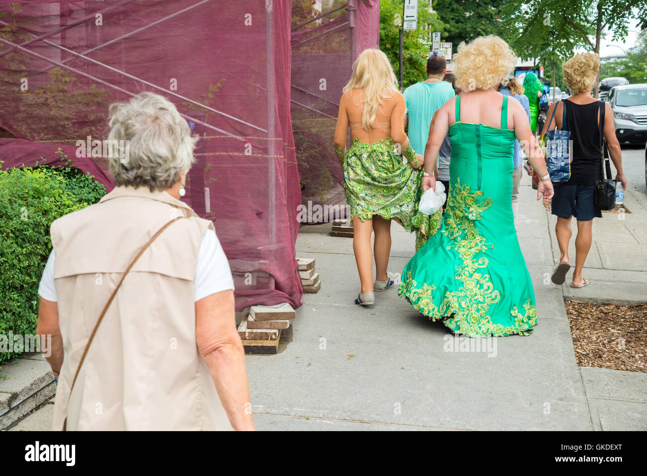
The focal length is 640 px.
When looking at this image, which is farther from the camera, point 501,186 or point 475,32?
point 475,32

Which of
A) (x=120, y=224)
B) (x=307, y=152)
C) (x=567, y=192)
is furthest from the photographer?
(x=307, y=152)

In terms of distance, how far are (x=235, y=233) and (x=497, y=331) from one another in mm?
2031

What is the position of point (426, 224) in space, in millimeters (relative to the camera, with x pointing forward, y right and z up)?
(5375, 866, 113)

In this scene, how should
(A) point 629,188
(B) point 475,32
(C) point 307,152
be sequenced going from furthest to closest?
(B) point 475,32, (A) point 629,188, (C) point 307,152

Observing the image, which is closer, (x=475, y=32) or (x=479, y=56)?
(x=479, y=56)

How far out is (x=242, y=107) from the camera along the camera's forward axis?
449cm

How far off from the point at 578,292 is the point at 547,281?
407mm

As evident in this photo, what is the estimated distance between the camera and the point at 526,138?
4.59 meters

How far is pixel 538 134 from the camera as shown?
59.7 feet

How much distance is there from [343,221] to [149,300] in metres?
6.83

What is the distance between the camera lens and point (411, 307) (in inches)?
214

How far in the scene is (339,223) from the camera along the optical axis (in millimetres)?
8297

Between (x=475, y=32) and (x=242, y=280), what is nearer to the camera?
(x=242, y=280)

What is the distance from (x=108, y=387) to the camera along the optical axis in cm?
167

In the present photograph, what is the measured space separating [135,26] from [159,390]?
3.55 m

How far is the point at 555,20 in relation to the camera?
10992 millimetres

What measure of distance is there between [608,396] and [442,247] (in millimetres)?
1604

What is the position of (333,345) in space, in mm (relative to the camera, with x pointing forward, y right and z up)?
(4512, 72, -756)

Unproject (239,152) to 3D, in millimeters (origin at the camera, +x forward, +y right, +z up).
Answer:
(4551, -595, 604)

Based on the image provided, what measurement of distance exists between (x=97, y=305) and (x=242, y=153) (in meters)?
2.99

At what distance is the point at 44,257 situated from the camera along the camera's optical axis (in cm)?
389

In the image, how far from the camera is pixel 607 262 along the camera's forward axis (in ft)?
22.9
